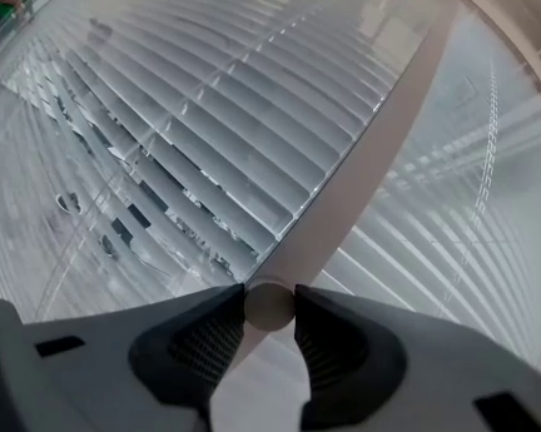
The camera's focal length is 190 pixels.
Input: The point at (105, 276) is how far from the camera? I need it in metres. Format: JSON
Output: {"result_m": 0.137}
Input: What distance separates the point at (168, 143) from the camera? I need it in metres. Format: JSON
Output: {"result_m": 0.148}
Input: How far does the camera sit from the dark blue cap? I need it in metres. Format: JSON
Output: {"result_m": null}
